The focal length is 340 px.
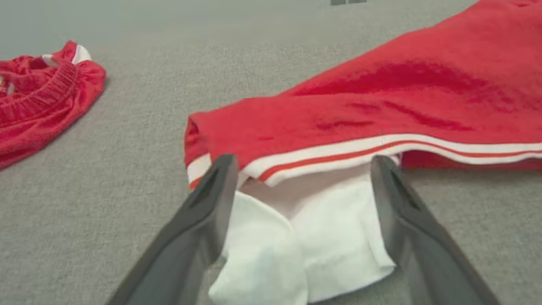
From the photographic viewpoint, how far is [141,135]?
244mm

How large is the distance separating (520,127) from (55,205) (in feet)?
0.911

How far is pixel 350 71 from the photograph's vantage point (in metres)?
0.199

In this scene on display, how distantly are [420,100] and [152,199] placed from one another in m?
0.168

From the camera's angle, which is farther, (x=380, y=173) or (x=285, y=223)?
(x=285, y=223)

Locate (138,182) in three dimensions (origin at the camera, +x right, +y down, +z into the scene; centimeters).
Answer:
(-8.1, 1.9, 21.2)

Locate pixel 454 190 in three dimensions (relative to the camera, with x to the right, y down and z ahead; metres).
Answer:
(0.098, 0.020, 0.172)

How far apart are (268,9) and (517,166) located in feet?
2.084

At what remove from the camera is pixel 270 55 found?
304mm

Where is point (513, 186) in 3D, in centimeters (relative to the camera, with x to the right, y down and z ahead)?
(12.9, 1.8, 16.7)

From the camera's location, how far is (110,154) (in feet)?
0.771

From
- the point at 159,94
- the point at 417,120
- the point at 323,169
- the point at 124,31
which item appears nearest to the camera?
the point at 323,169

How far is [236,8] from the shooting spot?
70.7cm

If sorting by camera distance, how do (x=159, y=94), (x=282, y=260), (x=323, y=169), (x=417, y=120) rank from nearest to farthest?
(x=282, y=260) < (x=323, y=169) < (x=417, y=120) < (x=159, y=94)

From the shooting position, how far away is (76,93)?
28.2cm

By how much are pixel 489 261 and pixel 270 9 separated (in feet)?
2.207

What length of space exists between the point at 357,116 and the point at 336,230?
0.065 meters

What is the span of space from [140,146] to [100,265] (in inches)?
3.42

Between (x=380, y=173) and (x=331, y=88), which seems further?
(x=331, y=88)

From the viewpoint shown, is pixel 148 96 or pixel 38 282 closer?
pixel 38 282

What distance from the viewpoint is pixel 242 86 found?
271 mm

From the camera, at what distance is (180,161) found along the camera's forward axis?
0.717ft

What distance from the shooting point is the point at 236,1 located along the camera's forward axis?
2.288 feet
